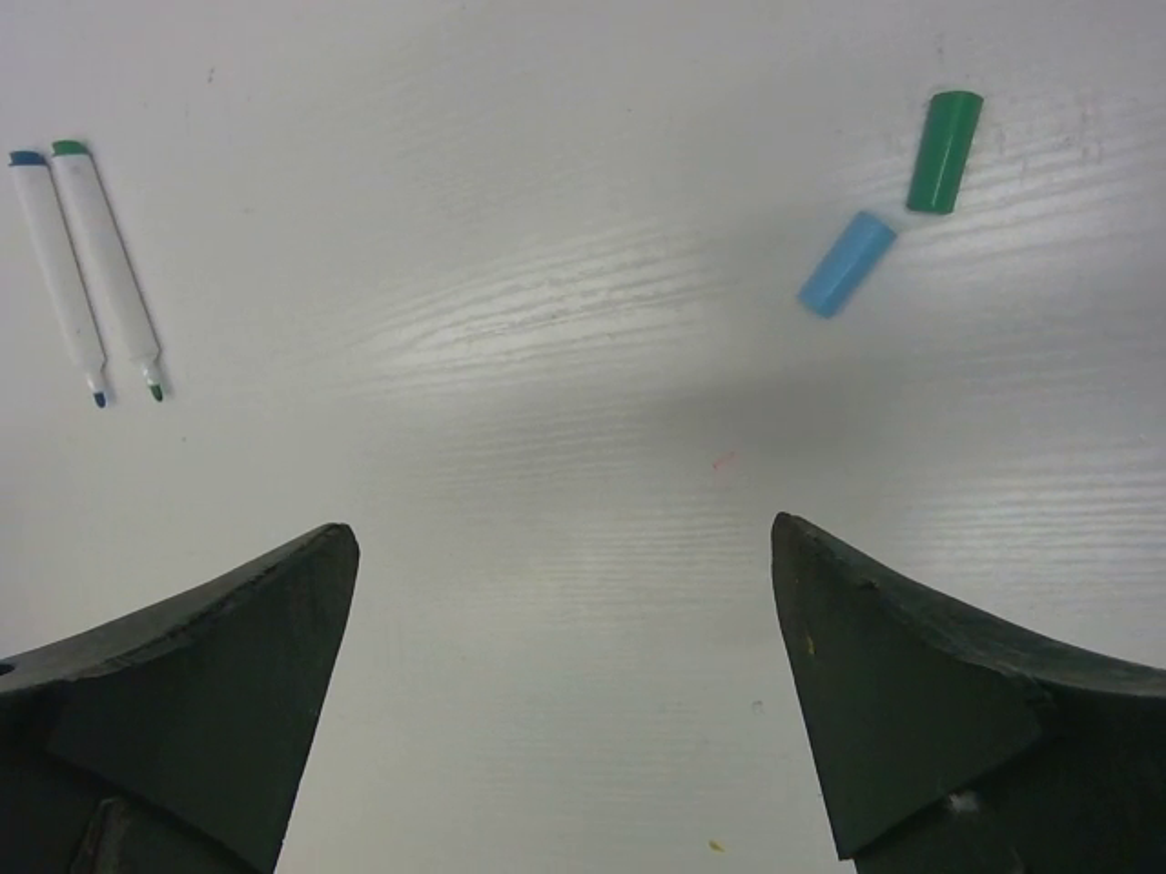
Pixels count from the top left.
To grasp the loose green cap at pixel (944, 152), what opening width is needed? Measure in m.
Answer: 0.012 meters
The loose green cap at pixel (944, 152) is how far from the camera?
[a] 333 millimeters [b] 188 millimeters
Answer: [b]
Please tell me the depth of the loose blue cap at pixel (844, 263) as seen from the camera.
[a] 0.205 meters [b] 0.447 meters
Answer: [a]
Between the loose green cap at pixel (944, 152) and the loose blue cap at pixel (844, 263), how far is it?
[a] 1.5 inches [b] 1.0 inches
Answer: [a]
